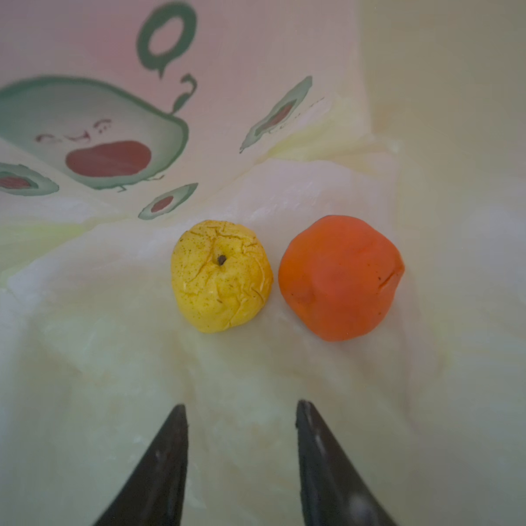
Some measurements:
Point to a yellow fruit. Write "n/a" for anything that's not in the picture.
[222, 275]
